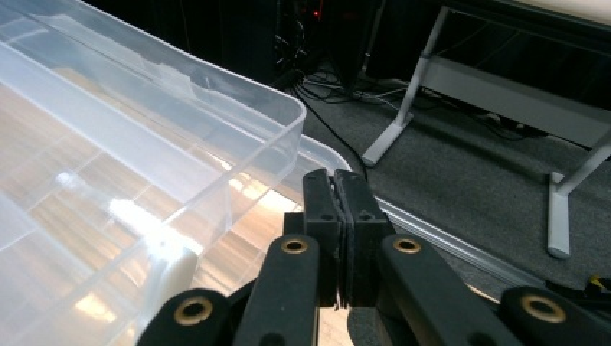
<question>I want the one farther from the camera, the spot at pixel 513,319 or the spot at pixel 528,192.</question>
<answer>the spot at pixel 528,192</answer>
<question>Tell me how far into the scene the spot at pixel 587,124 sits, measured from the camera.</question>
<answer>116 cm</answer>
<question>Between the spot at pixel 528,192 and the spot at pixel 513,319, what's the distance?</question>
<answer>159 cm</answer>
<question>Which has the larger distance to the camera, the spot at pixel 346,110 or the spot at pixel 369,296?</question>
<answer>the spot at pixel 346,110</answer>
<question>Distance between the spot at pixel 392,127 and the spot at pixel 346,110 please</question>
<answer>26 cm</answer>
<question>What distance separates the spot at pixel 587,124 from the spot at pixel 209,39?</question>
<answer>153 cm</answer>
<question>is the spot at pixel 392,127 further away than 72 cm from cam
(Y/N)</question>
<answer>Y</answer>
<question>The spot at pixel 209,39 — depth?</question>
<answer>136 cm</answer>
